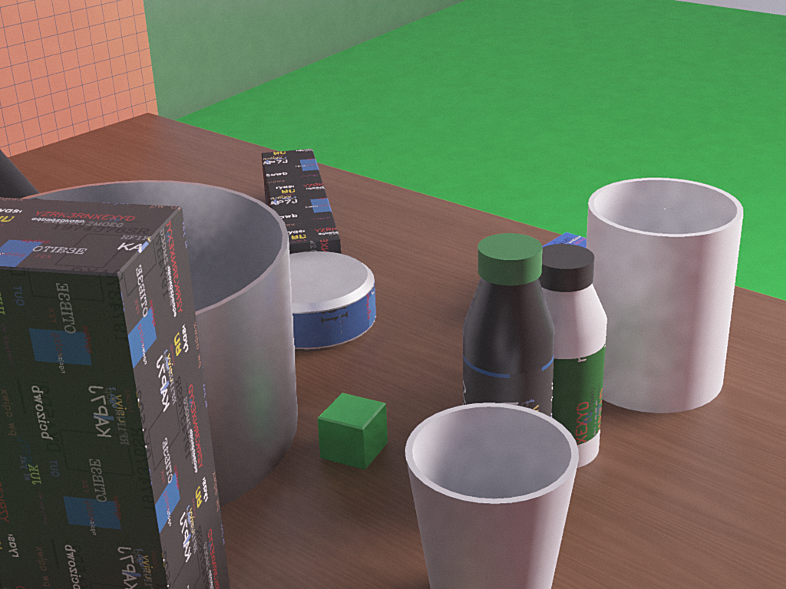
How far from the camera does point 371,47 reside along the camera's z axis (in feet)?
15.50

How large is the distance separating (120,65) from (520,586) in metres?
0.82

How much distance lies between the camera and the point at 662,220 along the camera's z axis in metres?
0.68

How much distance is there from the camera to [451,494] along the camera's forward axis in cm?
44.9

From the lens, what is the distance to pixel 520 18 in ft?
16.66

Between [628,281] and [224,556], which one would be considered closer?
[224,556]

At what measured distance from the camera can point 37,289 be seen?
0.37 m

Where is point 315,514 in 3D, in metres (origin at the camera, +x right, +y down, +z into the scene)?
(-0.040, 0.112, 0.577)

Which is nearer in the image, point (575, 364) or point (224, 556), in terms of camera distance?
point (224, 556)

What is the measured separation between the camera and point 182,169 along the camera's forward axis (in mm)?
1026

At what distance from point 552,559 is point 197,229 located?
0.32m

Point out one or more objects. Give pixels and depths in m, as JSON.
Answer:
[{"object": "mug", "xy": [664, 289], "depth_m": 0.613}, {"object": "block", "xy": [352, 430], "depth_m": 0.599}]

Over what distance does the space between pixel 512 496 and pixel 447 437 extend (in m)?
0.04

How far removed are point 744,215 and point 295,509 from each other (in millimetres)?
2685

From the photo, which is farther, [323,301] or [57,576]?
[323,301]

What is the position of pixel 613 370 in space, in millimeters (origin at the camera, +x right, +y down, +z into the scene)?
(127, 44, 649)

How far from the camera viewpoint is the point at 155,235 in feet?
1.29

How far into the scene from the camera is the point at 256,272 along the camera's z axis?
0.67 meters
